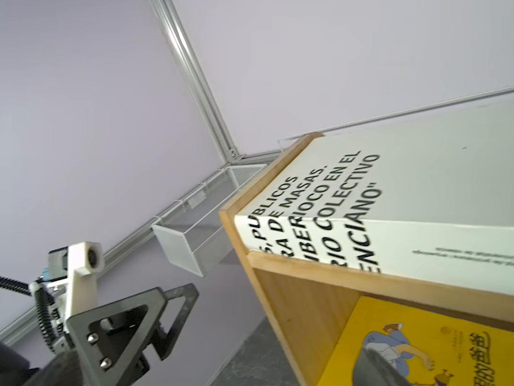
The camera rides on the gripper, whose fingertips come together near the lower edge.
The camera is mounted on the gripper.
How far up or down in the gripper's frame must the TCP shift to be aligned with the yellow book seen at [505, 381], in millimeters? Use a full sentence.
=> The TCP, moving up or down in gripper coordinates to center on the yellow book seen at [505, 381], needs to go 201 millimeters down.
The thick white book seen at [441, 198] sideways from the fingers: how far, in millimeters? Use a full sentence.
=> Compared with the fingertips, the thick white book seen at [441, 198] sits off to the side by 138 millimeters to the right.
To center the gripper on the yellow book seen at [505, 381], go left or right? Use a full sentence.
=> Horizontally, the yellow book seen at [505, 381] is offset from the gripper to the right.
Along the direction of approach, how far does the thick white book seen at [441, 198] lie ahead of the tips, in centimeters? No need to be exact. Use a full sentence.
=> Ignoring sideways offset, the thick white book seen at [441, 198] is ahead of the fingertips along the tool axis by 11 centimeters.
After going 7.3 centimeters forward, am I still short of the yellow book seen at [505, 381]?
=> Yes
